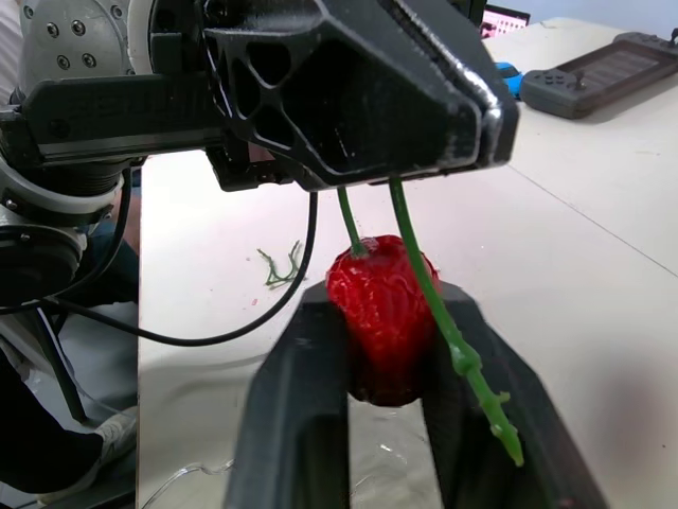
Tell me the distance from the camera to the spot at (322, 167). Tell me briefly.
Roughly 0.064 m.
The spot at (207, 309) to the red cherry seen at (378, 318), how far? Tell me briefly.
Looks like 0.314 m.
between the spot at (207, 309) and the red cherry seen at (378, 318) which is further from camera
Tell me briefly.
It would be the spot at (207, 309).
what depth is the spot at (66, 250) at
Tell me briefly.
Estimated at 0.240 m.
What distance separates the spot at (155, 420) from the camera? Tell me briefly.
Around 0.284 m.
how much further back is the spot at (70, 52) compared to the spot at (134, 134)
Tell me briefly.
Around 0.036 m, I think.
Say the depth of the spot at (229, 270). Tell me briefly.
The camera is 0.388 m from the spot at (229, 270).
